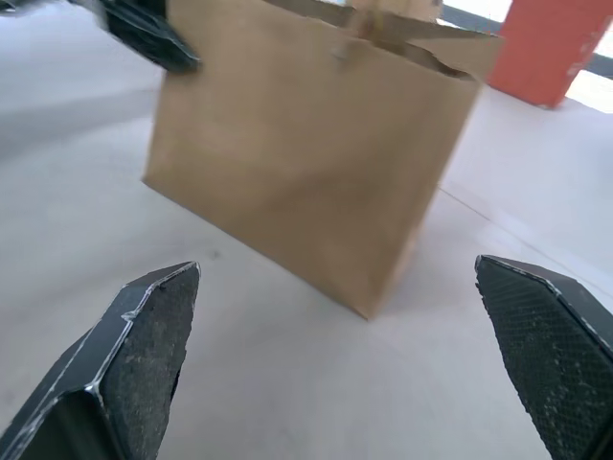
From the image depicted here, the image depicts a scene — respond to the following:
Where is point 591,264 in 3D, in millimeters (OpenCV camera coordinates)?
(223, 26, 285)

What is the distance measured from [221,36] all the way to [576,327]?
0.728ft

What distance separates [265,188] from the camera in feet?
0.759

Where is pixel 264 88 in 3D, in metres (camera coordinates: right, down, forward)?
(-0.020, -0.080, 0.211)

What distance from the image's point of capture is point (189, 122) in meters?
0.251

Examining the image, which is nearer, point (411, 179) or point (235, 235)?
point (411, 179)

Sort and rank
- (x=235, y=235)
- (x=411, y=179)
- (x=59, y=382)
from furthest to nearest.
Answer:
1. (x=235, y=235)
2. (x=411, y=179)
3. (x=59, y=382)

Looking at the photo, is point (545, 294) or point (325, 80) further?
point (325, 80)

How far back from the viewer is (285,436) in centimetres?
15.1

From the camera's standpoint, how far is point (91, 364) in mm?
59

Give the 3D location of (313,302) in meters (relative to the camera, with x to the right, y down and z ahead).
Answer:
(0.007, 0.043, 0.226)

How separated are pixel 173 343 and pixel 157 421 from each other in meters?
0.016

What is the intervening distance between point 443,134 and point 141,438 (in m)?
0.163

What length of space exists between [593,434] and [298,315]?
16.4 centimetres

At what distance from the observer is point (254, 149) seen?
22.7cm

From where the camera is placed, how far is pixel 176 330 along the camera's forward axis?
8.5 centimetres

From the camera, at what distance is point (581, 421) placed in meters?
0.063

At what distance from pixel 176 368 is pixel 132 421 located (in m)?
0.020

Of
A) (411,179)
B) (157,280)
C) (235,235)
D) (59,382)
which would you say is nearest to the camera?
(59,382)

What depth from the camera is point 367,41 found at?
7.06 inches

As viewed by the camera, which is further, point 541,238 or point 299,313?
point 541,238

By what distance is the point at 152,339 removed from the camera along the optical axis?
0.236 feet
